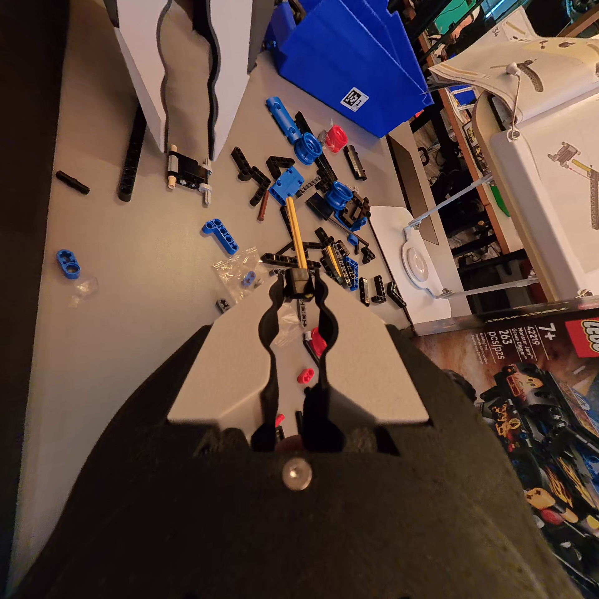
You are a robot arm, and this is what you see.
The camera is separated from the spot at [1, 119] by 13.1cm.
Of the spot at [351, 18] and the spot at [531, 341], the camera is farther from the spot at [351, 18].
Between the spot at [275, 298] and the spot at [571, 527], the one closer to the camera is the spot at [275, 298].
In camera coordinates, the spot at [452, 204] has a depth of 197.7cm.
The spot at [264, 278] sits 23.0cm from the camera.
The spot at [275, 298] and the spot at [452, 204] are 234.1cm apart.
